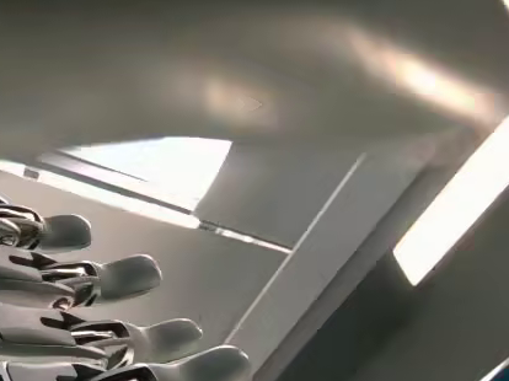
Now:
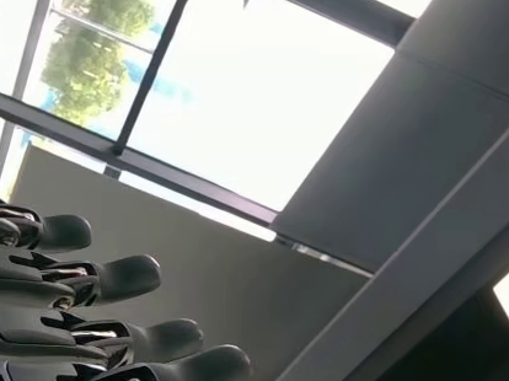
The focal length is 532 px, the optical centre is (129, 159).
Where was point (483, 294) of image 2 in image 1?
[386, 257]
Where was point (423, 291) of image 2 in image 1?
[336, 262]
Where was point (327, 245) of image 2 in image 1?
[248, 227]
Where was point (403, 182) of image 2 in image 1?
[311, 160]
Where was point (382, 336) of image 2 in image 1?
[303, 307]
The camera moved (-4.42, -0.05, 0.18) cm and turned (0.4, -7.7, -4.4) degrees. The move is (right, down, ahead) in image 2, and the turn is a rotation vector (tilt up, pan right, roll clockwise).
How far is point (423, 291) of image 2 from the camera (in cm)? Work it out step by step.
In image 1: (336, 262)
Lens distortion: small
With the camera's turn undone = (336, 262) rotated by (-0.4, 7.7, 4.4) degrees = (414, 292)
Shift in x = 414 - 423 = -9 px, too small to triangulate
Depth by eye ≈ 227.9 cm
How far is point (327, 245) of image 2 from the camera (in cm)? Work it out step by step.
In image 1: (248, 227)
Lens distortion: small
With the camera's turn undone = (248, 227) rotated by (-0.4, 7.7, 4.4) degrees = (320, 246)
Shift in x = 320 - 327 = -7 px, too small to triangulate
Depth by eye ≈ 240.3 cm
